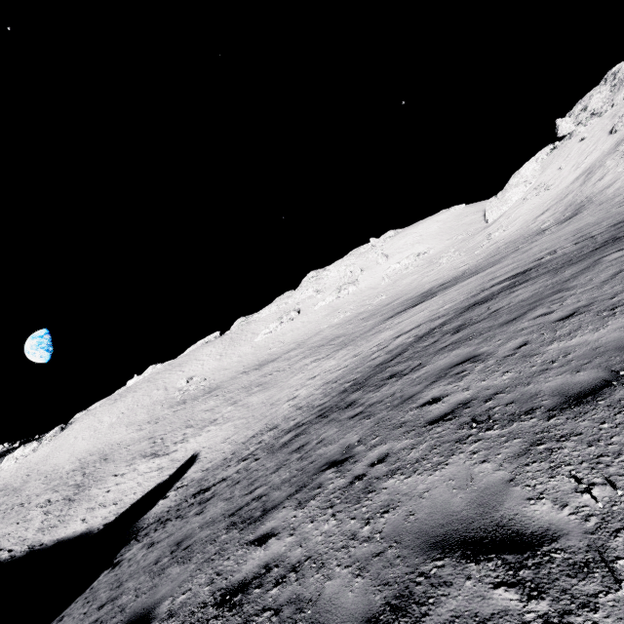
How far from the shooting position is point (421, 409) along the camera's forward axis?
662cm

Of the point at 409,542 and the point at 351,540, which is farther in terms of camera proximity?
the point at 351,540

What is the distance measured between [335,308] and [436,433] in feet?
206

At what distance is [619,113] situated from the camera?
4344cm

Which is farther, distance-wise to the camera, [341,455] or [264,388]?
[264,388]

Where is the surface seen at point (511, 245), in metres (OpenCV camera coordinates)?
(25.42, -8.52, 39.78)

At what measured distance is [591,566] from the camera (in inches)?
83.4

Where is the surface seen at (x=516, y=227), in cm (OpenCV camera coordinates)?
(3046, -1258, 4653)

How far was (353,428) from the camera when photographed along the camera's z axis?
824 cm

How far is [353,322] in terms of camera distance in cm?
5197

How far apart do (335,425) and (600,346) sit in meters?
6.89

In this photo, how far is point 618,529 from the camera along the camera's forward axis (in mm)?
2244

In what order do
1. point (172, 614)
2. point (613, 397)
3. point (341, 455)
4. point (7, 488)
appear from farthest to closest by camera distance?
1. point (7, 488)
2. point (341, 455)
3. point (172, 614)
4. point (613, 397)

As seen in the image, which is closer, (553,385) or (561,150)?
(553,385)

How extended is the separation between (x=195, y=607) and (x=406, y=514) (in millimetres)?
3459

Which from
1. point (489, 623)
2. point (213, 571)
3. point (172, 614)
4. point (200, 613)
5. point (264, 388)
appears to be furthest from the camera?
point (264, 388)

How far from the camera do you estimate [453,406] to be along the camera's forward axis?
232 inches

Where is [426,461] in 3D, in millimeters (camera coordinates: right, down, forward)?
(1654, 2160, 4504)

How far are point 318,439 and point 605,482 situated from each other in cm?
782

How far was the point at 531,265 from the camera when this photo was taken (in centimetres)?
1722

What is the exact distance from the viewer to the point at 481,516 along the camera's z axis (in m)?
2.99

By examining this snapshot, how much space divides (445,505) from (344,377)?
15.6 meters

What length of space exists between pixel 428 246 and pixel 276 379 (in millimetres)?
46513
